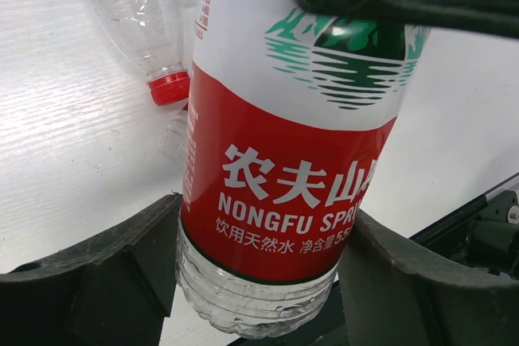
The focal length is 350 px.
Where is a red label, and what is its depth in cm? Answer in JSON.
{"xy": [280, 172], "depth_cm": 8.2}
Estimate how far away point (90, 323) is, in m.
0.07
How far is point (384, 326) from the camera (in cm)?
7.9
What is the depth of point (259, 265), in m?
0.10
